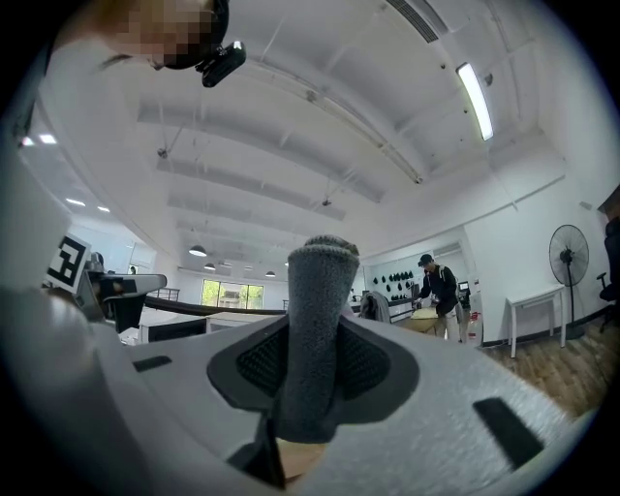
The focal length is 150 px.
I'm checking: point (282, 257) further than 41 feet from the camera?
No
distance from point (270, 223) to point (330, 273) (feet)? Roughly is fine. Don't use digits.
Sixteen feet
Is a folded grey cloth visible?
Yes
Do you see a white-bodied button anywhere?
No
